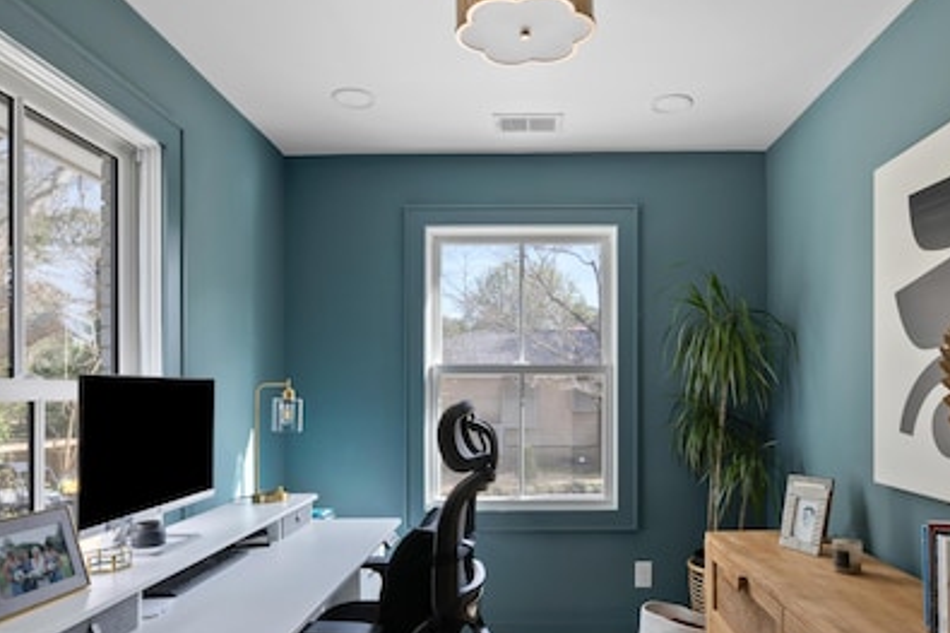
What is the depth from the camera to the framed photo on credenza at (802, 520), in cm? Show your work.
Edges: (811, 476), (800, 552)
Actual span across the line of sight ≈ 27.2 cm
Span in the image = sqrt((811 - 800)^2 + (552 - 476)^2) = 77 px
Focal length ≈ 710 px
Distance from the camera = focal length * actual span / span in the image = 710 * 27.2 / 77 = 250.8 cm
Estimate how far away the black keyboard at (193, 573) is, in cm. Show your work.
Edges: (145, 600), (243, 548)
Actual span across the line of sight ≈ 31.4 cm
Span in the image = sqrt((243 - 145)^2 + (600 - 548)^2) = 111 px
Distance from the camera = focal length * actual span / span in the image = 710 * 31.4 / 111 = 200.8 cm
